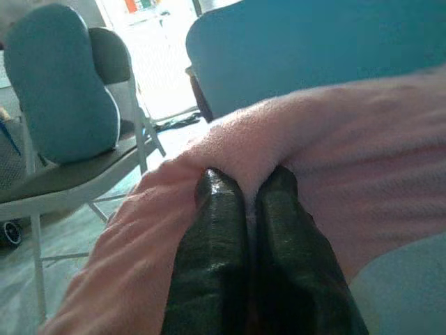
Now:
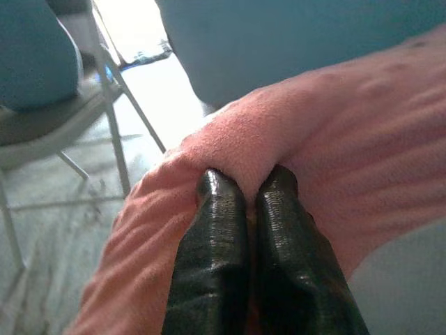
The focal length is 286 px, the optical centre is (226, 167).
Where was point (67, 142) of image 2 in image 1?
[101, 193]
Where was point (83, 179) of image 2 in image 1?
hidden
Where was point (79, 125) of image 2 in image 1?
[113, 176]
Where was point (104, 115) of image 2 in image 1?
[138, 168]
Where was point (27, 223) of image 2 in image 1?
[56, 277]
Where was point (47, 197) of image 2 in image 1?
[77, 251]
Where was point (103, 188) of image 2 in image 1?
hidden
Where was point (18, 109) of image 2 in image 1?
[62, 164]
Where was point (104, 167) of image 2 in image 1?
hidden
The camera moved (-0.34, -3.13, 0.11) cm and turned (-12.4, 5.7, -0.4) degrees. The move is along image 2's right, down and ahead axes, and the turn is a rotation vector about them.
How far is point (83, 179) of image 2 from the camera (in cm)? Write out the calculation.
In image 1: hidden, so can't triangulate
Estimated depth ≈ 111.9 cm
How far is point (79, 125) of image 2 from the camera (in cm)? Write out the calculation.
In image 1: (113, 176)
Lens distortion: small
Corrected for the turn = (113, 176) rotated by (12.4, -5.7, 0.4) degrees = (76, 111)
Shift in y = 111 - 125 = -14 px
Pixels from centre = 111 - 167 = -56 px
Depth = (focal length · move down - pixels from centre · move ahead) / shift = (286 · (-3.13) - (-56) · 0.11) / (-14) = (-895.18 - (-6.16)) / (-14) = -889.02 / (-14) = 63.5 cm
